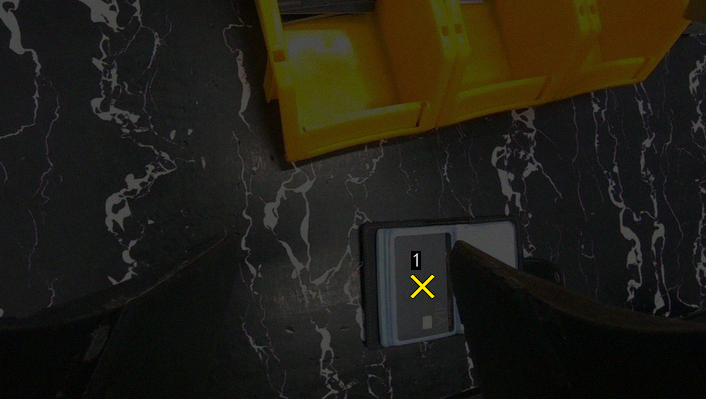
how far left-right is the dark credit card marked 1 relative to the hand 65 mm right
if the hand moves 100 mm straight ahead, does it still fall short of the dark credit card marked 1 no
